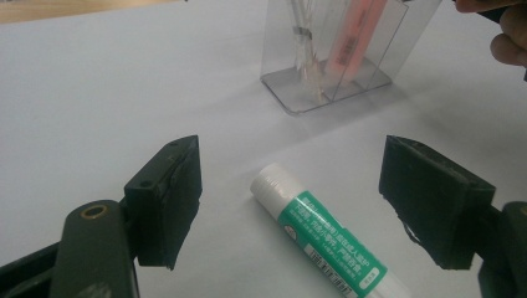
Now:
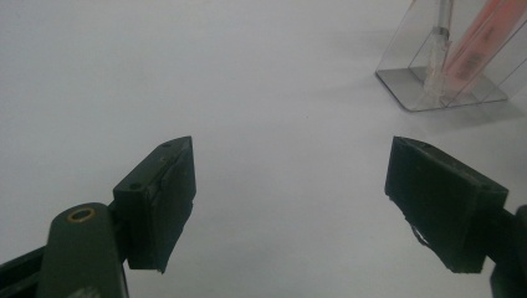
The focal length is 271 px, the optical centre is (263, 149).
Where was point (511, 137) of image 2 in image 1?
[395, 122]
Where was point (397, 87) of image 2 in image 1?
[281, 89]
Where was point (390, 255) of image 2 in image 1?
[261, 280]
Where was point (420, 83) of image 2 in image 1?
[300, 83]
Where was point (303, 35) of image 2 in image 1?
[188, 47]
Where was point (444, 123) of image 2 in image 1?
[330, 119]
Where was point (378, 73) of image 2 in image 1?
[263, 78]
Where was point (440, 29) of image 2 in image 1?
[299, 28]
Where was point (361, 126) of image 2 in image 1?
[241, 138]
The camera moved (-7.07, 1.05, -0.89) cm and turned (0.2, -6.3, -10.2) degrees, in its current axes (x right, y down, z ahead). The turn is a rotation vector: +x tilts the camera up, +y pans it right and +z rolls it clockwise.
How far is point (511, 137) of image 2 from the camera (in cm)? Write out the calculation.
Same point in image 1: (395, 122)
Lens distortion: small
Corrected for the turn = (395, 122) rotated by (-0.2, 6.3, 10.2) degrees = (437, 149)
Shift in x = 437 − 511 = -74 px
Pixels from centre = 437 − 263 = 174 px
Depth = (focal length × move right − pixels from centre × move ahead) / shift = (271 × (-7.07) − 174 × (-0.89)) / (-74) = (-1915.97 − (-154.86)) / (-74) = -1761.11 / (-74) = 23.8 cm
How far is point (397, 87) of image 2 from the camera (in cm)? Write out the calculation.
Same point in image 1: (281, 89)
Lens distortion: small
Corrected for the turn = (281, 89) rotated by (-0.2, 6.3, 10.2) degrees = (322, 96)
Shift in x = 322 − 397 = -75 px
Pixels from centre = 322 − 263 = 59 px
Depth = (focal length × move right − pixels from centre × move ahead) / shift = (271 × (-7.07) − 59 × (-0.89)) / (-75) = (-1915.97 − (-52.51)) / (-75) = -1863.46 / (-75) = 24.8 cm
